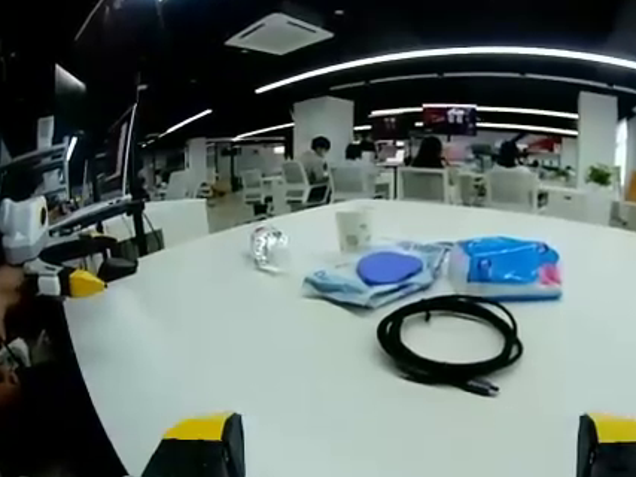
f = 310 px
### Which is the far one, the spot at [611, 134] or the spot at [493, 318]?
spot at [611, 134]

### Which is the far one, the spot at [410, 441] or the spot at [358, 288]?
spot at [358, 288]

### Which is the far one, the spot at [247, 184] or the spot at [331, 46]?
spot at [247, 184]

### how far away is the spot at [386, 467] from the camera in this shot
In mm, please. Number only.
142

